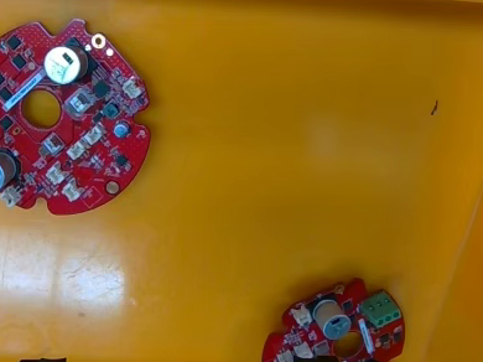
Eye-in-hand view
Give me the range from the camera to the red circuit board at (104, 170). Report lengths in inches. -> Close to 9.2 inches.
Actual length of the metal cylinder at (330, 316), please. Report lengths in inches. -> 0.8 inches or so.
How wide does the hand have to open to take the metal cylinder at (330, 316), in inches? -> Looks like 0.6 inches.
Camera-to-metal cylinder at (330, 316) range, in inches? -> The metal cylinder at (330, 316) sits about 10.3 inches away.
